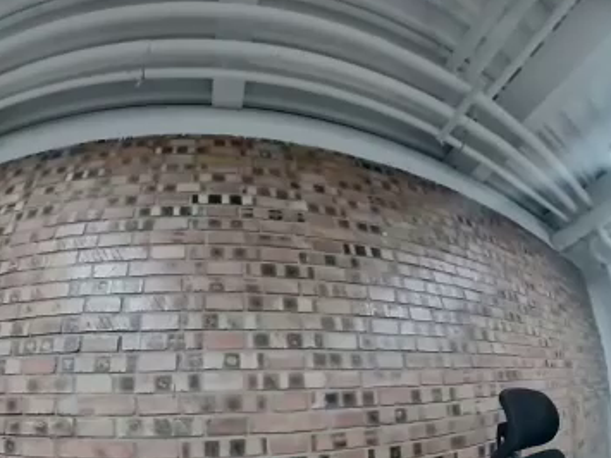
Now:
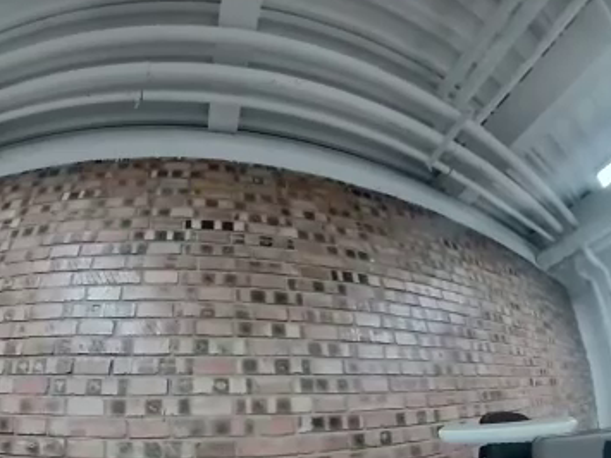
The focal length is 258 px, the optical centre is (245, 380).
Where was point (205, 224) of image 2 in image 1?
[212, 199]
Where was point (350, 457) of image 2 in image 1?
[364, 434]
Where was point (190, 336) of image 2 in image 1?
[199, 311]
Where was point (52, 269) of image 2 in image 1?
[57, 249]
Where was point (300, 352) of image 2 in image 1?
[313, 326]
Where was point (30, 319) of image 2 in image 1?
[36, 299]
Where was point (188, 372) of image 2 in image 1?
[198, 347]
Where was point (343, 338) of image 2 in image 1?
[357, 312]
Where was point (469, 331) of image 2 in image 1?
[484, 308]
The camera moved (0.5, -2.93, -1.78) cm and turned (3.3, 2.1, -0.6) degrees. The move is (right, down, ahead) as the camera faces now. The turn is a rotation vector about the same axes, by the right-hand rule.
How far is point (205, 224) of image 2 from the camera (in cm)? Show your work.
Same point in image 1: (212, 199)
Lens distortion: too large to triangulate
Depth by eye ≈ 83.2 cm
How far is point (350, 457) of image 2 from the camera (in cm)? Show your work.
Same point in image 1: (364, 434)
Lens distortion: too large to triangulate
Depth by eye ≈ 74.2 cm
